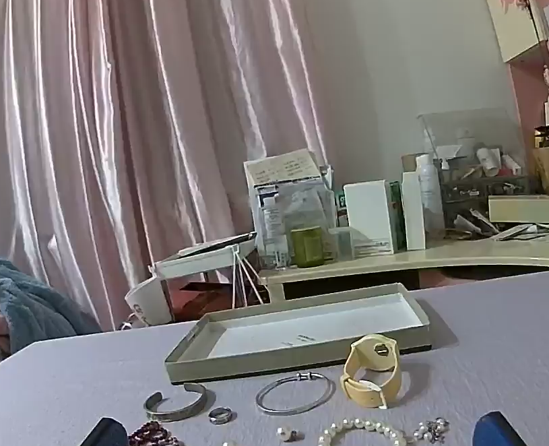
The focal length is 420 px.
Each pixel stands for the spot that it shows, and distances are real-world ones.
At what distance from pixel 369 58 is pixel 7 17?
4.910 ft

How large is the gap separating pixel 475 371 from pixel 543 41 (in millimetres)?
1136

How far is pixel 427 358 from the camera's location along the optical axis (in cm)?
38.2

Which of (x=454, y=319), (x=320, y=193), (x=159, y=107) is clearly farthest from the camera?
(x=159, y=107)

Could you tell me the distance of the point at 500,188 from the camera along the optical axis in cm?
114.1

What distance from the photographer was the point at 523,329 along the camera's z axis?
0.394 metres

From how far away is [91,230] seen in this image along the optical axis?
1.338 metres

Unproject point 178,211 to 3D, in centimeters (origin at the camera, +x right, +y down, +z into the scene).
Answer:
(-32.5, -4.4, 138.8)

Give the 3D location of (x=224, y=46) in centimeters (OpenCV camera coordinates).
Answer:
(-17.7, -62.2, 135.5)

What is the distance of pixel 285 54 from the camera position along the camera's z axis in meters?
1.298

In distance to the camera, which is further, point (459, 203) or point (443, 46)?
point (443, 46)

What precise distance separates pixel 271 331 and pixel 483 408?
34.0cm

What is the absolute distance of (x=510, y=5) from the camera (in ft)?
3.548

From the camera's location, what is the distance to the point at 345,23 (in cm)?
131.6

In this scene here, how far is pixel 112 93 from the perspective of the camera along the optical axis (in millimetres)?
1276

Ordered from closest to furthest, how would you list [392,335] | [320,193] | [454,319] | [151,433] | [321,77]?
[151,433], [392,335], [454,319], [320,193], [321,77]

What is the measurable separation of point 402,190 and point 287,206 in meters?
0.292

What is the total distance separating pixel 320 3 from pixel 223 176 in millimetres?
700

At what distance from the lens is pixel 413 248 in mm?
1022

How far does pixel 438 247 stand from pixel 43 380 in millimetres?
913

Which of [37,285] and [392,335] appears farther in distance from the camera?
[37,285]

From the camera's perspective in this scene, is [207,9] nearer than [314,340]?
No

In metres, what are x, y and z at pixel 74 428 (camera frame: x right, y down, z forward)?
(-0.216, 0.204, 0.362)
